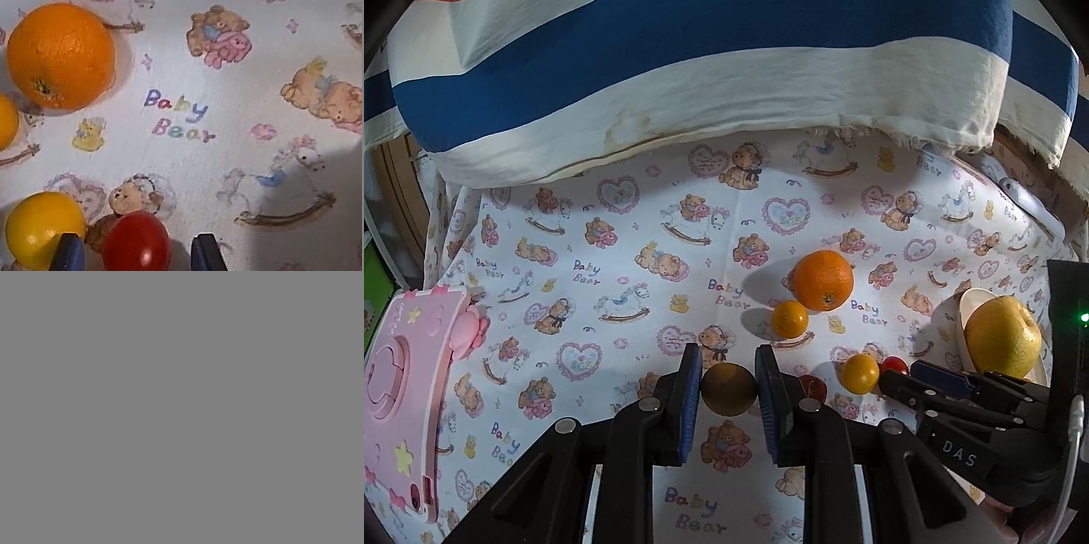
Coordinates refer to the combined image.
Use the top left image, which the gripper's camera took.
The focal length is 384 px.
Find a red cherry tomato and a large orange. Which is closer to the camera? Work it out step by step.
Red cherry tomato: pixel (135, 250), depth ≈ 12.2 cm
Large orange: pixel (61, 54), depth ≈ 15.5 cm
Comparison: 12.2 < 15.5
Closer: red cherry tomato
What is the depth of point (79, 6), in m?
0.17
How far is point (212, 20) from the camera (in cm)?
15.9
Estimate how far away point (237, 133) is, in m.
0.16
